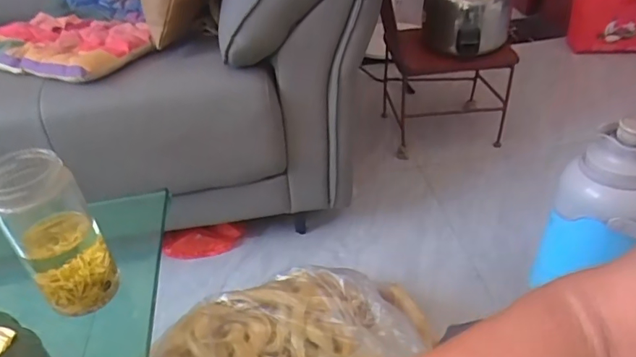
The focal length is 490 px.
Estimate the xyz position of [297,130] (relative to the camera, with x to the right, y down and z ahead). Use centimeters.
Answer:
(-4.1, -9.5, 97.7)

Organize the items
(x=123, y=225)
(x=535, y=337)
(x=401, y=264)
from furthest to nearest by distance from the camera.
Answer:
(x=401, y=264), (x=123, y=225), (x=535, y=337)

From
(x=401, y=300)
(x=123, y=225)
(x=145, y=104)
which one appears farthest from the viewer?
(x=401, y=300)

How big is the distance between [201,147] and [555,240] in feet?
2.071

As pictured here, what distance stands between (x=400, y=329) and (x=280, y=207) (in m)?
0.438

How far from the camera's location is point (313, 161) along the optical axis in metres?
1.042

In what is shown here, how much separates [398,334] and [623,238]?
37.5cm

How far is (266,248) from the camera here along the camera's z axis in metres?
1.148

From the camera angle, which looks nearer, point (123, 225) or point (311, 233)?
point (123, 225)

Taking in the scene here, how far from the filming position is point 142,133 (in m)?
0.836

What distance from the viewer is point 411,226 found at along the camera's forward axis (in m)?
1.195

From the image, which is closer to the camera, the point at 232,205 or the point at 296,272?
the point at 296,272

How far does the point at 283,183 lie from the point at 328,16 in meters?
0.345

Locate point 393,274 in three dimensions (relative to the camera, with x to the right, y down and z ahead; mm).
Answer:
(176, 226, 1151)

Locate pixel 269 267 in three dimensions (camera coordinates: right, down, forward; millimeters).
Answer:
(-112, 206, 1125)

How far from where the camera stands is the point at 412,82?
1739 millimetres

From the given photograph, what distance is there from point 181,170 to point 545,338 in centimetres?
74.7

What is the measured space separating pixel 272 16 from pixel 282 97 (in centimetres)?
14.1

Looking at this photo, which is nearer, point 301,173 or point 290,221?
point 301,173

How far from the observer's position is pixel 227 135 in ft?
2.862

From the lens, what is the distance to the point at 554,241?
851 mm

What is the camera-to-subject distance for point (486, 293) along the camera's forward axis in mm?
1026

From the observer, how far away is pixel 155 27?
34.53 inches
